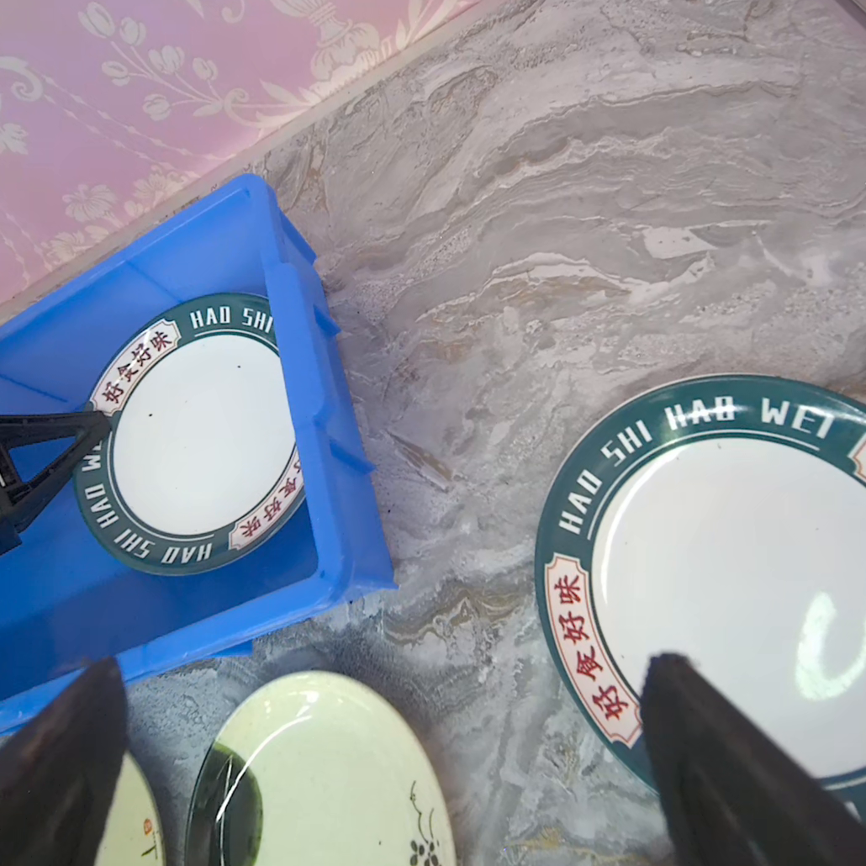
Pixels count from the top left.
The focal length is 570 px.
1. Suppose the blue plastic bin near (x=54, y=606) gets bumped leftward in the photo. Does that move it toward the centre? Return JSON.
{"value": "no"}
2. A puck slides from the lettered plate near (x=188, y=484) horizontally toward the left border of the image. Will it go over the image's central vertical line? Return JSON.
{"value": "no"}
